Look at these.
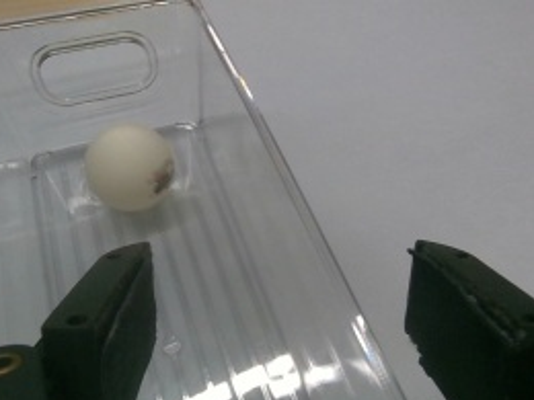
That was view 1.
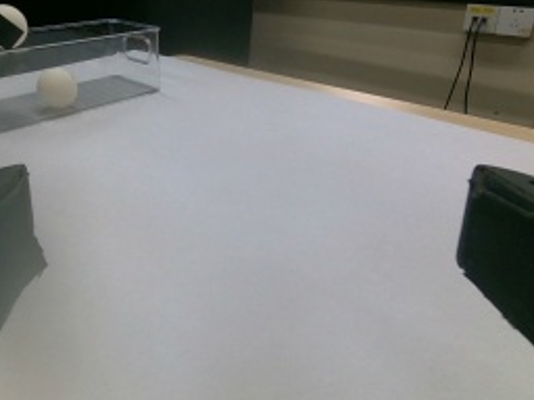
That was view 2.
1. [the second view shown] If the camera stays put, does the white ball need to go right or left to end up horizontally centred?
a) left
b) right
b)
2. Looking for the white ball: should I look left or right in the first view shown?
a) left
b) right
a)
